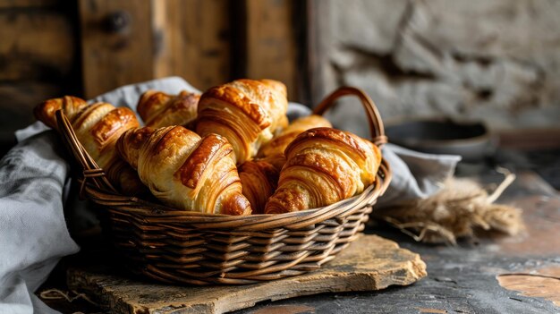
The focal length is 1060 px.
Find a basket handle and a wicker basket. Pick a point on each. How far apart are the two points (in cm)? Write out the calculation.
Basket handle: at (81, 156), depth ≈ 97.7 cm
Wicker basket: at (228, 235), depth ≈ 93.9 cm
Difference across the image ≈ 15.4 cm
Depth difference = 97.7 - 93.9 = 3.8 cm
Total distance = sqrt(difference across the image^2 + depth difference^2) = sqrt(15.4^2 + 3.8^2) = 15.9 cm
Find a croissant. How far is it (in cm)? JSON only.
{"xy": [185, 169], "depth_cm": 93.2}
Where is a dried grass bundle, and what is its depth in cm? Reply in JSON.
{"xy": [455, 213], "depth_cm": 119.6}
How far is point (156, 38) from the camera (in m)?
1.518
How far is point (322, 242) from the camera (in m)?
1.002
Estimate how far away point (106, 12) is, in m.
1.480
